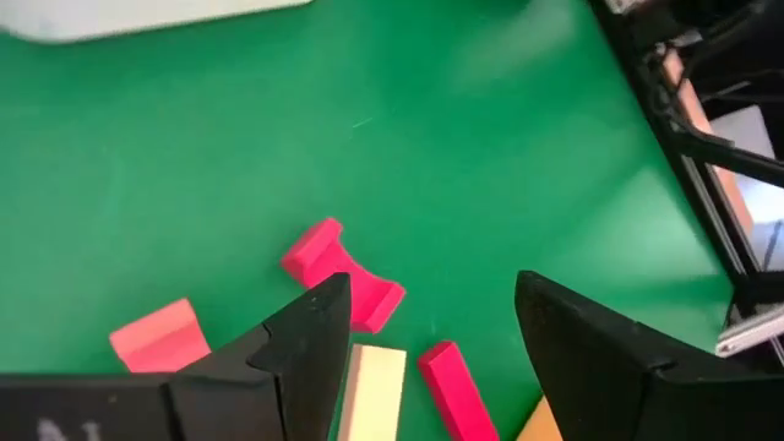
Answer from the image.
### To nest the pink arch-shaped wooden block at pixel 363,292 onto the pink wedge-like block at pixel 154,336, which horizontal direction must the pink arch-shaped wooden block at pixel 363,292 move as the camera sees it: right or left?
Left.

### Put a dot at the midpoint of the pink wedge-like block at pixel 154,336 and the pale tan bar at pixel 371,391: is the pink wedge-like block at pixel 154,336 to the dot's left or right?
Left.

